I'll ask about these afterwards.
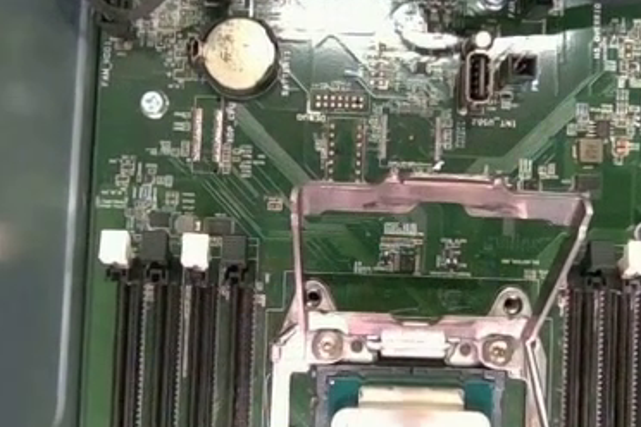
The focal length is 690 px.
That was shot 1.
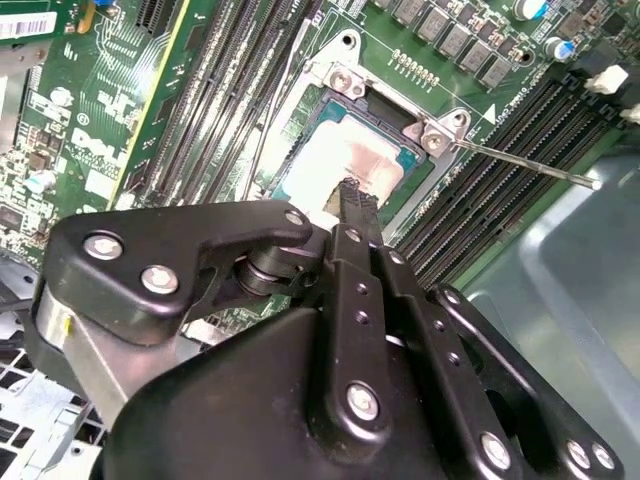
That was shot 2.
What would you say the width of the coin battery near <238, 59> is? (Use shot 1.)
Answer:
It measures about 22 mm.
